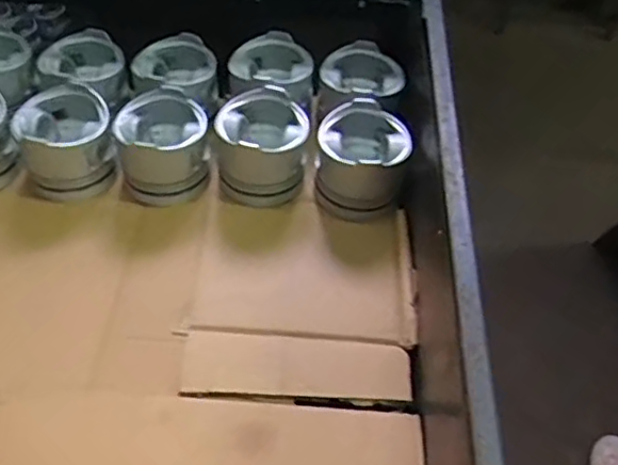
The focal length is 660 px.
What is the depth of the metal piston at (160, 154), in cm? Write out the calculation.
Endpoints: (160, 89), (160, 206)
Real span ≈ 13.9 cm
Apparent span = 206 - 89 = 117 px
Depth = focal length × real span / apparent span = 660 × 13.9 / 117 = 78.4 cm
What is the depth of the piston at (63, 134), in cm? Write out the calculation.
Endpoints: (65, 83), (64, 200)
Real span ≈ 13.7 cm
Apparent span = √((65 - 64)² + (200 - 83)²) = 117 px
Depth = focal length × real span / apparent span = 660 × 13.7 / 117 = 77.3 cm
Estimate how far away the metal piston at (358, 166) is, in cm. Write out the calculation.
Endpoints: (363, 97), (363, 219)
Real span ≈ 14.1 cm
Apparent span = 219 - 97 = 122 px
Depth = focal length × real span / apparent span = 660 × 14.1 / 122 = 76.3 cm
